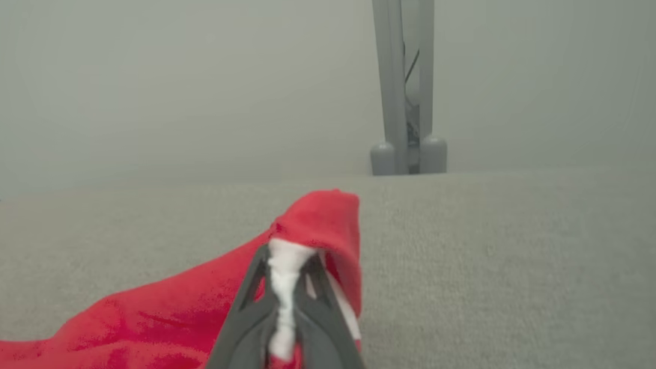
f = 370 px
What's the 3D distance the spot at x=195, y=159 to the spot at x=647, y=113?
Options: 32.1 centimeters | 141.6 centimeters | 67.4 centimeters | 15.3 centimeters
67.4 centimeters

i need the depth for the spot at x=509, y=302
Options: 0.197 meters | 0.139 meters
0.197 meters

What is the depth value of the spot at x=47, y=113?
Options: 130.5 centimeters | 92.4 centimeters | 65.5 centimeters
65.5 centimeters

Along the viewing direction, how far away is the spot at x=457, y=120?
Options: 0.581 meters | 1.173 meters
0.581 meters

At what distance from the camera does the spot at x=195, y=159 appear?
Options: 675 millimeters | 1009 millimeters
675 millimeters

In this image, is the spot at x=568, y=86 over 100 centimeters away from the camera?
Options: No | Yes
No

